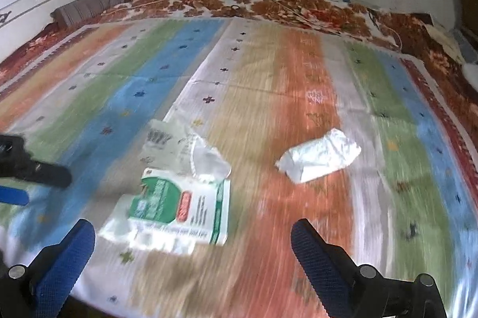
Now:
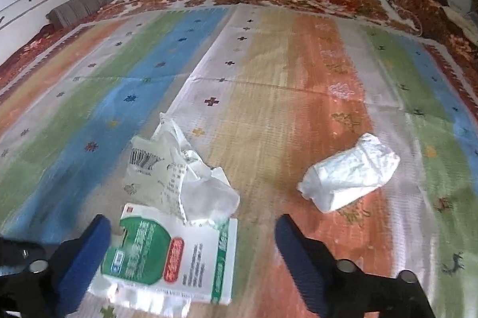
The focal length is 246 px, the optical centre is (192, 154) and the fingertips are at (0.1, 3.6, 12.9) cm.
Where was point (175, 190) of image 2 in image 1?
[188, 153]
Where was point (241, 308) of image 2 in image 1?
[234, 248]
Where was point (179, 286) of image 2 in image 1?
[188, 223]
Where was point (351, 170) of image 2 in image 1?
[318, 154]
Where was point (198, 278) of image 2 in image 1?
[202, 218]
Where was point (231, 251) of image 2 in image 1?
[226, 203]
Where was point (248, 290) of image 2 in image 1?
[239, 234]
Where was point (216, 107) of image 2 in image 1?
[212, 104]
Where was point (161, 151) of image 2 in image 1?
[173, 130]
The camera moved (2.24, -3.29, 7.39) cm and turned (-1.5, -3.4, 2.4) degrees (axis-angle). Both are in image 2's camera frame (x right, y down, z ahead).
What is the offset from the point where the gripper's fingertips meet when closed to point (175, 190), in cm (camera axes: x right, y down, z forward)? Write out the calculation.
In image 1: (188, 153)
Lens distortion: small
With the camera's turn undone = (188, 153) rotated by (1.5, 3.4, -2.4) degrees = (202, 146)
Shift in y = 146 - 190 = -44 px
Pixels from centre = 146 - 154 = -8 px
Depth = (focal length · move down - pixels from centre · move ahead) / shift = (246 · (-3.29) - (-8) · 7.39) / (-44) = (-809.34 - (-59.12)) / (-44) = -750.22 / (-44) = 17.1 cm
Right of the camera = (x - centre x) · depth / focal length = (175 - 192) · 17.1 / 246 = -1.2 cm
Down from the camera = (y - centre y) · depth / focal length = (190 - 154) · 17.1 / 246 = 2.5 cm
Offset = (right, down, depth) - fingertips = (-1.2, 2.5, 17.1) - (0.1, 3.6, 12.9) = (-1.3, -1.1, 4.2) cm
Is that point where the fingertips would close? no
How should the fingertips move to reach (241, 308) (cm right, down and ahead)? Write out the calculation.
In image 1: (234, 248)
Lens distortion: too large to triangulate
Depth ≈ 16.2 cm
Right of the camera ≈ 3.9 cm
Down from the camera ≈ 12.1 cm
Offset = (right, down, depth) - fingertips = (3.9, 12.1, 16.2) - (0.1, 3.6, 12.9) = (3.8, 8.5, 3.3) cm
Is that point where the fingertips would close? no
